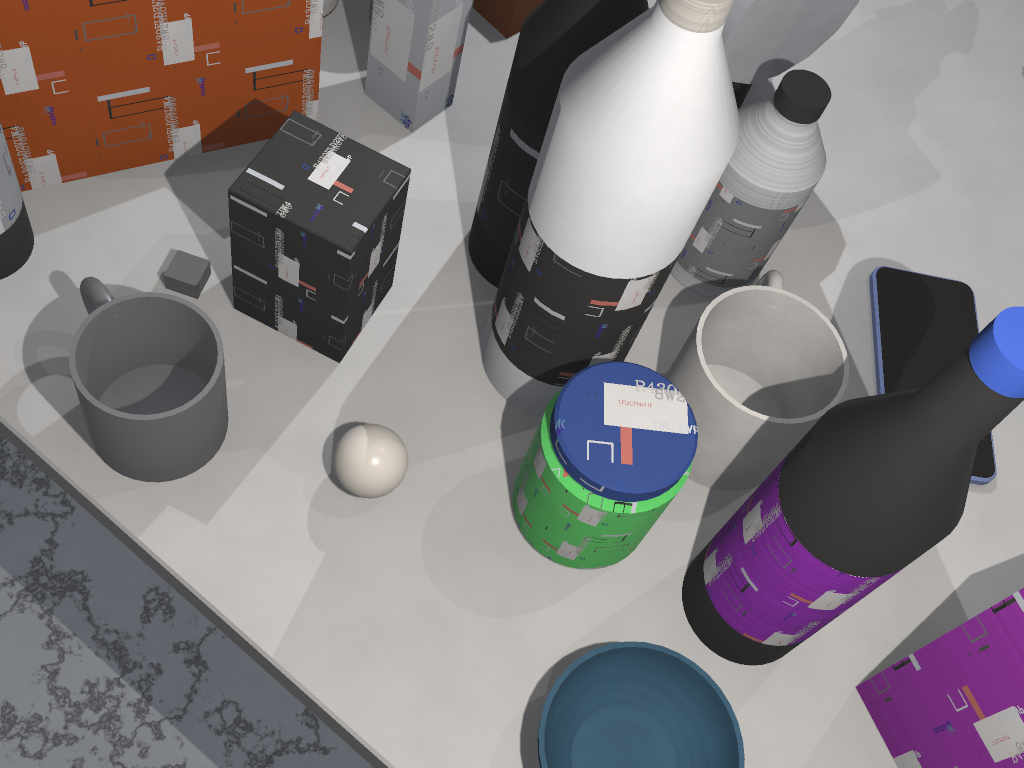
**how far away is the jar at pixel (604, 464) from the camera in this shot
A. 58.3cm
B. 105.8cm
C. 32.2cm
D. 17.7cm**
A.

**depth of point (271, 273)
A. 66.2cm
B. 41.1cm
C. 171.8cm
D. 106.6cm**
A.

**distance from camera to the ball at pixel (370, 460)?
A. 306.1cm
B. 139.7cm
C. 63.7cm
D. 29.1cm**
C.

